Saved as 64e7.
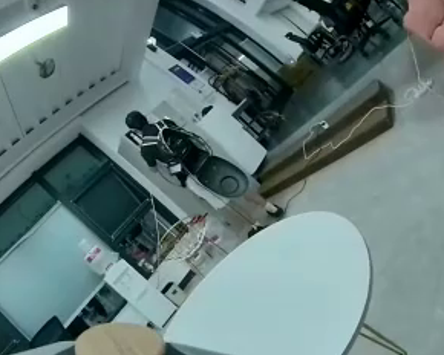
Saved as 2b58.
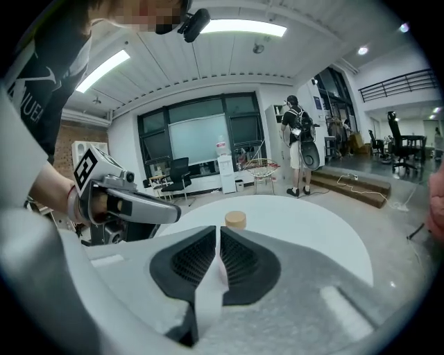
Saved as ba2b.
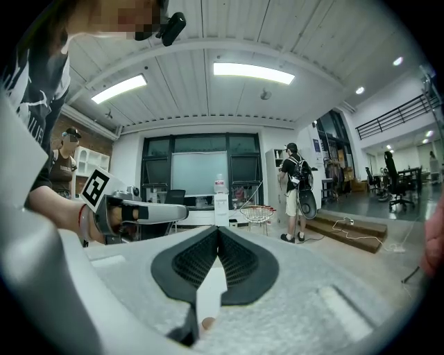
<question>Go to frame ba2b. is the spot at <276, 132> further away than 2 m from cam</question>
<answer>yes</answer>
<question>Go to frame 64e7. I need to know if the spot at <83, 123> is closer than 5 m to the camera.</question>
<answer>yes</answer>
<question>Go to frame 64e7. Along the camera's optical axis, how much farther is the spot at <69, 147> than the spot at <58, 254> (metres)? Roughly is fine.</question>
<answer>0.7</answer>
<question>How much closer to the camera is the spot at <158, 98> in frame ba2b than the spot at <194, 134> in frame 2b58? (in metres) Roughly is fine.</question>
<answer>1.0</answer>
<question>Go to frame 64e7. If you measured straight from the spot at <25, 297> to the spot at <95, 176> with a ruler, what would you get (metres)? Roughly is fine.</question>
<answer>2.0</answer>
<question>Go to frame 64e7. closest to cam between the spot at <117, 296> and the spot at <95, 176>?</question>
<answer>spot at <117, 296></answer>
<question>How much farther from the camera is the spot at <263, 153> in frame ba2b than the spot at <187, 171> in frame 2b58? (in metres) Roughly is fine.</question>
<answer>0.5</answer>
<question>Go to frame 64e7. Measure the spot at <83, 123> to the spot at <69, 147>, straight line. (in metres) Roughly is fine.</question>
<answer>0.5</answer>
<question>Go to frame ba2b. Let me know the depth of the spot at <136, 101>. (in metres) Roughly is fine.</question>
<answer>1.7</answer>
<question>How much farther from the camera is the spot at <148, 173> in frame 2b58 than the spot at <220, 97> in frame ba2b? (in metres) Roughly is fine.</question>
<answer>0.9</answer>
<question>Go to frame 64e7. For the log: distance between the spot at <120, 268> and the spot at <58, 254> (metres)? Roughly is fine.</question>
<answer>1.1</answer>
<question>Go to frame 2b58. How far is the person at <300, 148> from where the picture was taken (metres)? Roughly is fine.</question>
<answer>1.4</answer>
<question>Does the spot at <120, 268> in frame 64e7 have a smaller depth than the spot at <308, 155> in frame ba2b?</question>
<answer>yes</answer>
